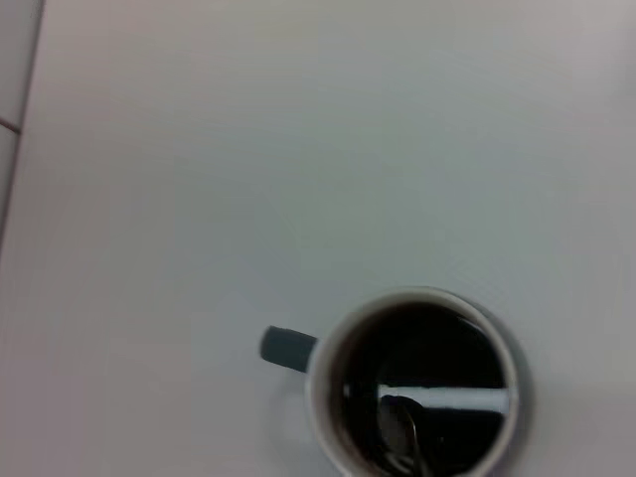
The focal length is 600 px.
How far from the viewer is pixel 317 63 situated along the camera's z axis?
14.86 inches

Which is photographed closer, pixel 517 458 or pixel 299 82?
pixel 517 458

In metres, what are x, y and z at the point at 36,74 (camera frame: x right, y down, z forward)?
(-0.203, -0.124, 0.451)

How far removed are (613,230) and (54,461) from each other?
340 mm

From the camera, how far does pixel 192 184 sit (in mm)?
385

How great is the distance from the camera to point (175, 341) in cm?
36.2

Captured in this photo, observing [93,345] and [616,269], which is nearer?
[616,269]

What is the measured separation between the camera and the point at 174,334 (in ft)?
1.19

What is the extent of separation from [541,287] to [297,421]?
0.475 ft

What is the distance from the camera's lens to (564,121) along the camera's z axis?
0.32 meters

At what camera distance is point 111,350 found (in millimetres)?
374

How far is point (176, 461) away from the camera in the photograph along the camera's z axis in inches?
13.52

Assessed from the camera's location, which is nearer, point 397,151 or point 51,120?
point 397,151

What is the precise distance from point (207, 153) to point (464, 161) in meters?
0.16

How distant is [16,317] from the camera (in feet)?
1.32

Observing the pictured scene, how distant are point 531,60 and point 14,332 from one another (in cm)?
35.8

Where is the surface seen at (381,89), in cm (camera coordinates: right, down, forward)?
(4.1, -9.0, 35.9)

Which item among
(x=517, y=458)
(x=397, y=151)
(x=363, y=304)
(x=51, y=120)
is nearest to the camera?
(x=363, y=304)

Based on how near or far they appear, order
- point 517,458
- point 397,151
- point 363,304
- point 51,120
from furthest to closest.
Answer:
point 51,120 → point 397,151 → point 517,458 → point 363,304

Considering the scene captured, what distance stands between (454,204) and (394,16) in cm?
12.6

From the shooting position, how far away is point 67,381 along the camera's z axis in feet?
1.24

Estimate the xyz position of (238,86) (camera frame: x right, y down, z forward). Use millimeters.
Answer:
(-47, -100, 392)

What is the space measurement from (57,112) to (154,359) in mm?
198
